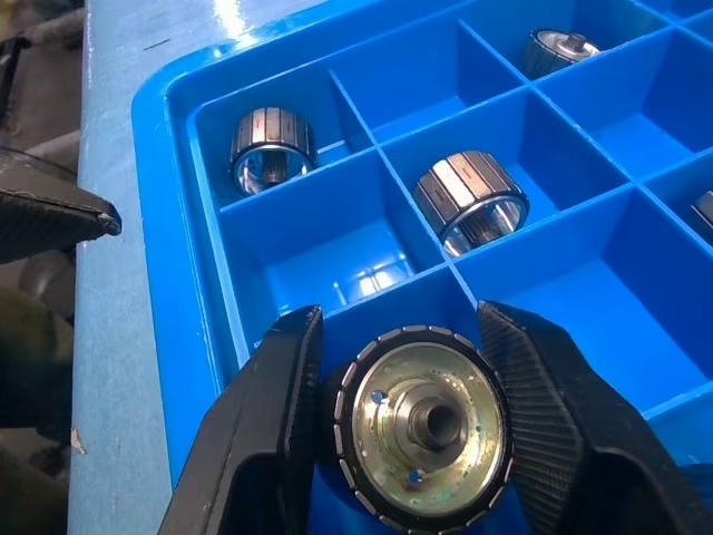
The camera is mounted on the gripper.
Q1. What distance separates the point at (153,454) from the camera? I need it in m. Just the number.
A1. 0.14

Q2. Camera distance of the tenth roller seen at (423,421)? I need it in m. Just the number.
A2. 0.07

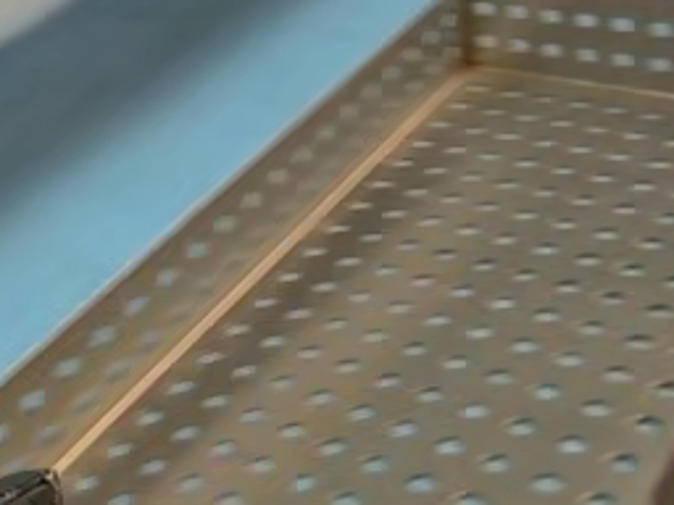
Q3. What distance separates the point at (522,209) from the camera? I need it in m. Just the number.
A3. 0.36

Q4. Camera distance of the point at (156,124)? I need it in m. Just the number.
A4. 0.48

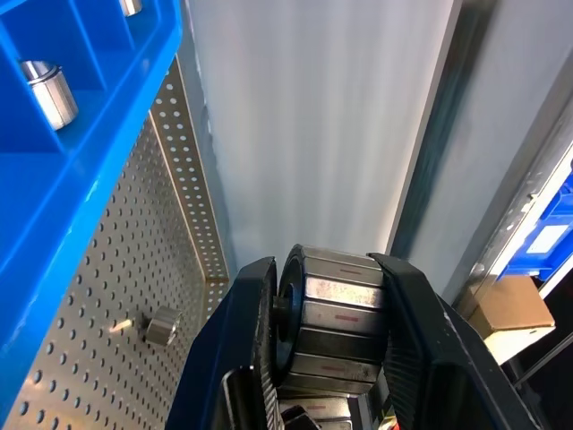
Q5. What distance separates the point at (334,261) from the camera? I need it in m. Just the number.
A5. 0.09

Q6. Camera distance of the ribbed roller seen at (336,323)? I need it in m. Just the number.
A6. 0.08

